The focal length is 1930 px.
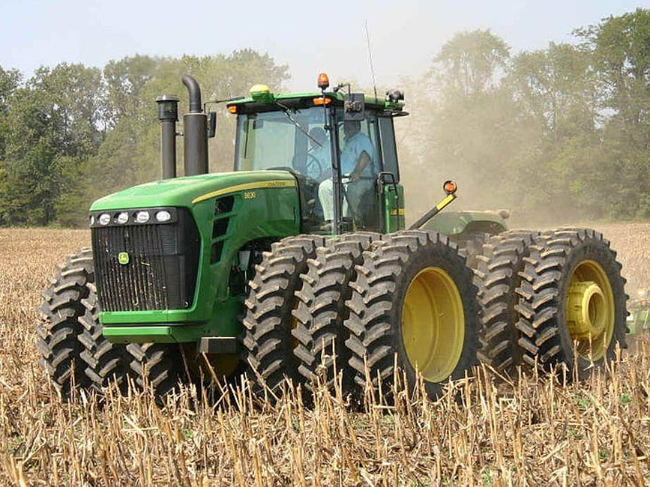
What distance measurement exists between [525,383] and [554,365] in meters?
2.85

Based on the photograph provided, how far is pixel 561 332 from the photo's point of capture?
15.1 m

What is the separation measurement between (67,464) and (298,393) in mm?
1660

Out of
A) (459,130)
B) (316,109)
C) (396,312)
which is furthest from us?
(459,130)

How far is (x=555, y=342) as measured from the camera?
15038 mm

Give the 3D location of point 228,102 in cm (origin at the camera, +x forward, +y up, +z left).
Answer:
(1654, 121, 83)

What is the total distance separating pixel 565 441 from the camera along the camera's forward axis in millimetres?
8926

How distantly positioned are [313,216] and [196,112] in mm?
1340

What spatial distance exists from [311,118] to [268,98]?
416mm

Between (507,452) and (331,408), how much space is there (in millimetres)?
1182

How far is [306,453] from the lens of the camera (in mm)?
9390

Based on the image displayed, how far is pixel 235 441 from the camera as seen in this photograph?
9764 mm

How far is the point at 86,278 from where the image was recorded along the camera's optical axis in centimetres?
1443

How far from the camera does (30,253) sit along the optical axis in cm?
6156

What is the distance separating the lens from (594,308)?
1663 cm

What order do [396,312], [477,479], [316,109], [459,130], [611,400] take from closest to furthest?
1. [477,479]
2. [611,400]
3. [396,312]
4. [316,109]
5. [459,130]

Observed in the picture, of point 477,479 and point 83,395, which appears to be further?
point 83,395

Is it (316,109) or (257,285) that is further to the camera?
(316,109)

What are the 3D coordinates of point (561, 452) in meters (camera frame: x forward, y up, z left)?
(9.04, -0.97, -1.11)

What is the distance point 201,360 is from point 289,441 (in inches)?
181

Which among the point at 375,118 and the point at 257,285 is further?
the point at 375,118

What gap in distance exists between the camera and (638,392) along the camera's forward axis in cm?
1079

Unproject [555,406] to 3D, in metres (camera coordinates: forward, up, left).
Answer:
(11.63, -0.98, -1.39)
